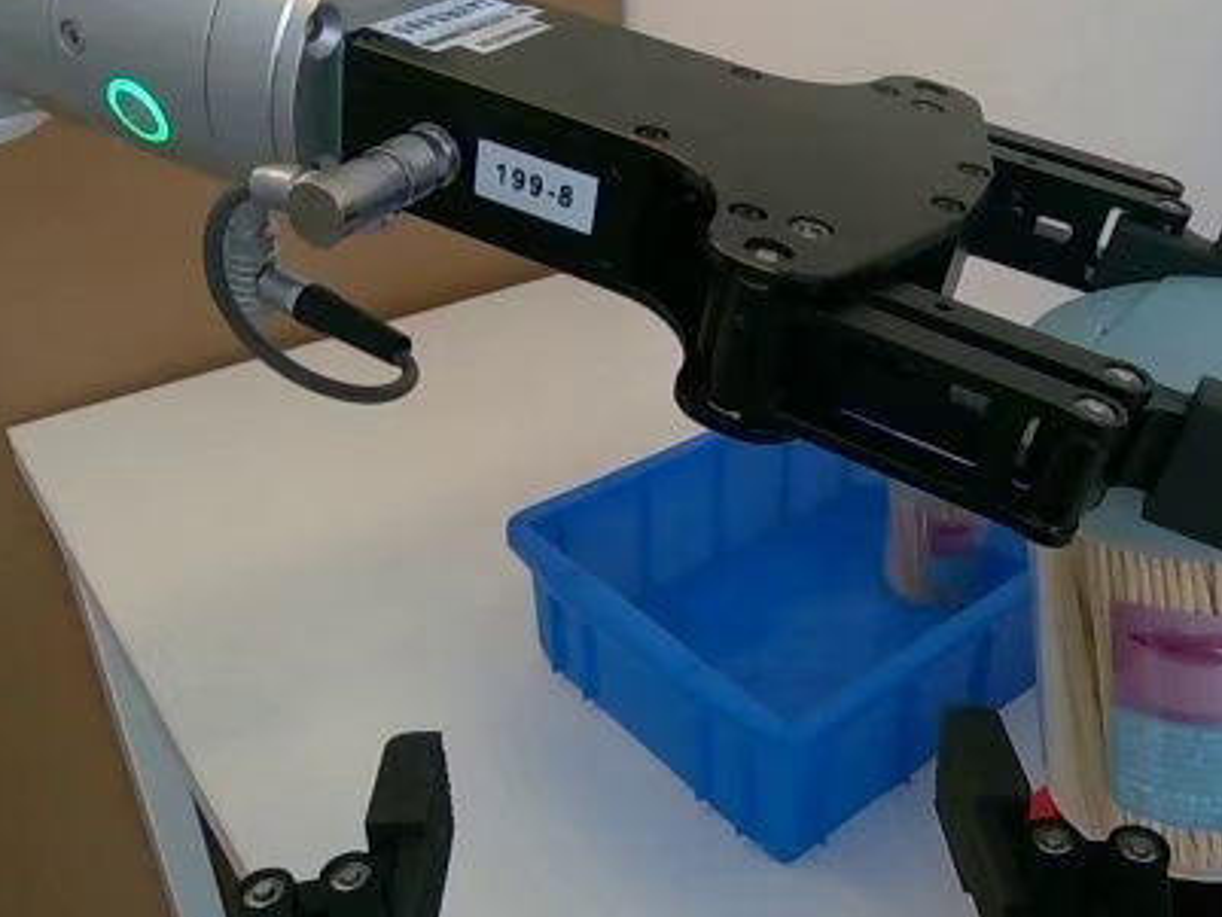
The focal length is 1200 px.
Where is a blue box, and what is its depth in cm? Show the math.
Location: (714, 601)
Edge pixels: (674, 450), (910, 771)
Apparent size = sqrt((910 - 674)**2 + (771 - 450)**2) = 398 px
Actual size ~ 17.6 cm
Distance = focal length * actual size / apparent size = 1200 * 17.6 / 398 = 53.1 cm
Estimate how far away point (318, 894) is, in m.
0.139
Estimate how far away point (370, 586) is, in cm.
58.1
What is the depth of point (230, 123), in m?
0.185
